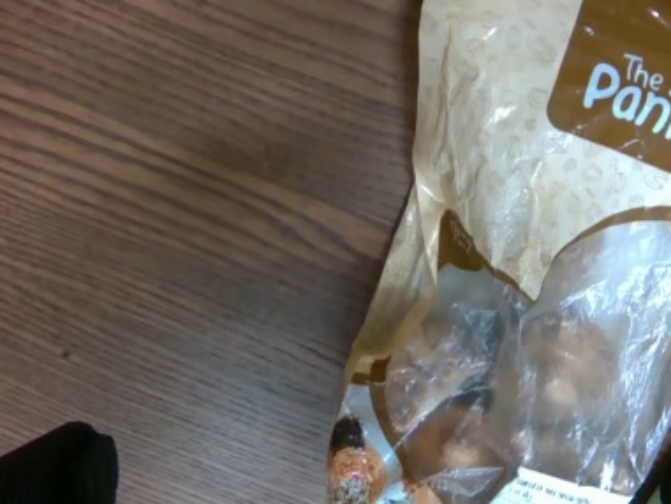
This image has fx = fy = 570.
The depth at the spot at [442, 217] is 191 mm.
The depth of the spot at [388, 117] is 202 mm.
The spot at [423, 192] lies at roughly 195 mm from the camera.
The image puts the spot at [374, 6] at a depth of 195 mm.
In camera coordinates, the spot at [330, 4] has a depth of 196 mm.
In this image, the depth of the spot at [321, 62] is roughly 201 mm.
In the real scene, the spot at [374, 6] and the spot at [423, 192] are separated by 66 mm, point to point.
